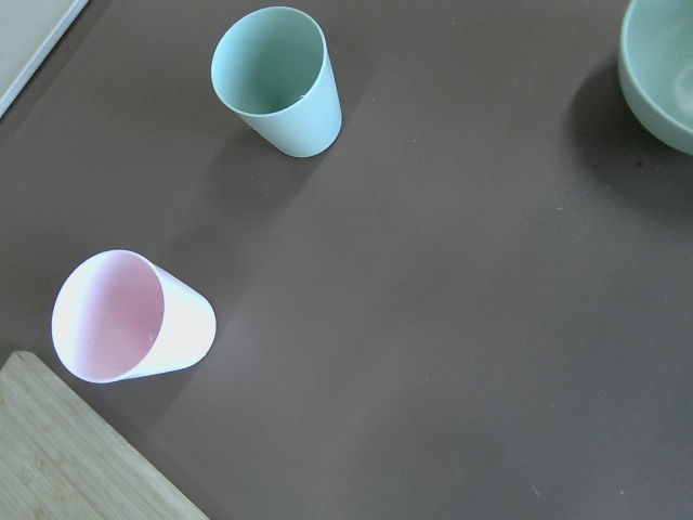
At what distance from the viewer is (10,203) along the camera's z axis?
432 mm

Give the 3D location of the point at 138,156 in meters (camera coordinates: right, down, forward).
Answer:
(-0.174, -0.084, 0.414)

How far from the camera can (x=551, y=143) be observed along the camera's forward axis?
34.0 centimetres

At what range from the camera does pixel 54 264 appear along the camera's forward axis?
0.407 m

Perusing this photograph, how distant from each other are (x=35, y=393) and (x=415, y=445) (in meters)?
0.284

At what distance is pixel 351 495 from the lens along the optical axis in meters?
0.315

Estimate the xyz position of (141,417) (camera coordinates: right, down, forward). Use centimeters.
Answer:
(-14.8, 11.4, 35.9)

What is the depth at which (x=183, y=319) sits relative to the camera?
1.019 feet

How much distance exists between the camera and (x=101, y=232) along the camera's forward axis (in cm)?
40.4

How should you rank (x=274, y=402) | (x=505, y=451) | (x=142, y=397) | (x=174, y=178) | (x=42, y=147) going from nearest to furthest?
(x=505, y=451)
(x=274, y=402)
(x=142, y=397)
(x=174, y=178)
(x=42, y=147)

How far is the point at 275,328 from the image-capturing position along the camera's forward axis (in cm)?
35.3

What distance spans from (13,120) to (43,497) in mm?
325

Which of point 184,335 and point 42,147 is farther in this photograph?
point 42,147

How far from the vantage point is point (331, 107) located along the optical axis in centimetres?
33.9

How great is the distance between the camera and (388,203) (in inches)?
14.03

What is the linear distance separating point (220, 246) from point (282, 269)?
0.176 ft

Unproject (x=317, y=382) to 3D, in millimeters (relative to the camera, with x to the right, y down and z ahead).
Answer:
(-20, 84, 337)

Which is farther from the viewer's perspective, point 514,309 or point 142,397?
point 142,397

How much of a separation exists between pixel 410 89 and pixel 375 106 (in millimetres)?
29

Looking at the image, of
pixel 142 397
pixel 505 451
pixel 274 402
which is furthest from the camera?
pixel 142 397

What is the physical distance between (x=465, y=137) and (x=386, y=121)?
0.195 ft

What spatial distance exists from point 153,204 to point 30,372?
0.157 metres

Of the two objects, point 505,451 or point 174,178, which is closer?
point 505,451
